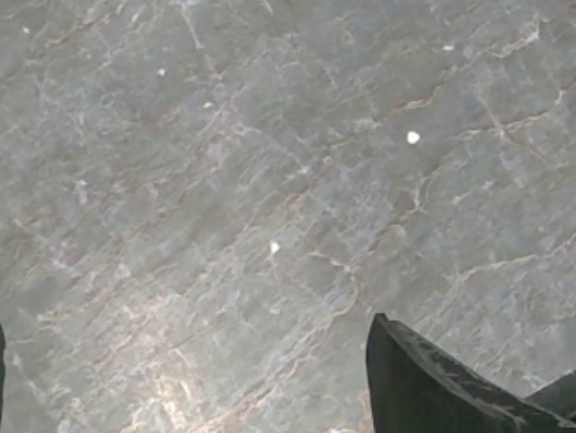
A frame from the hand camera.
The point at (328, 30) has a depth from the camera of 40 centimetres.
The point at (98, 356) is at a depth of 34 centimetres.
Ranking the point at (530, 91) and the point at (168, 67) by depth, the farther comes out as the point at (530, 91).
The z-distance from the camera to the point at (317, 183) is 39 centimetres.
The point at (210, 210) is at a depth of 37 centimetres.
